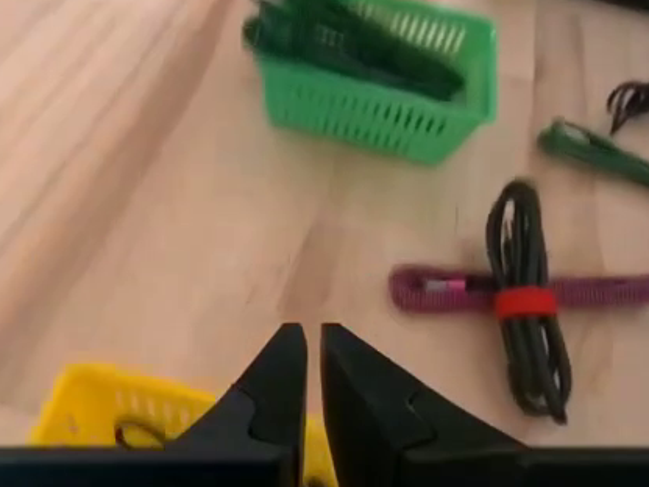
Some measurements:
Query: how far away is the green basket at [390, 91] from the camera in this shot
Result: 315 mm.
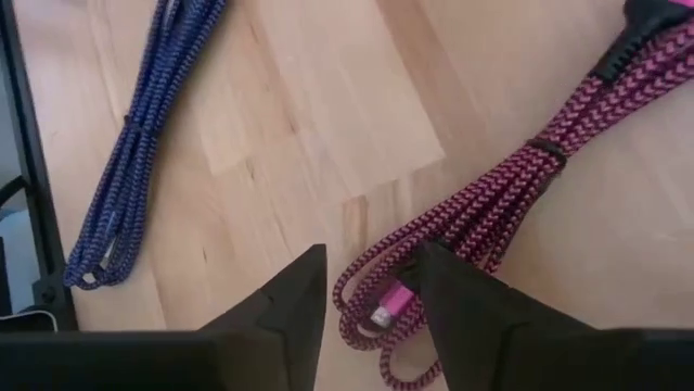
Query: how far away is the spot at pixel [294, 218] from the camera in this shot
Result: 139 mm.
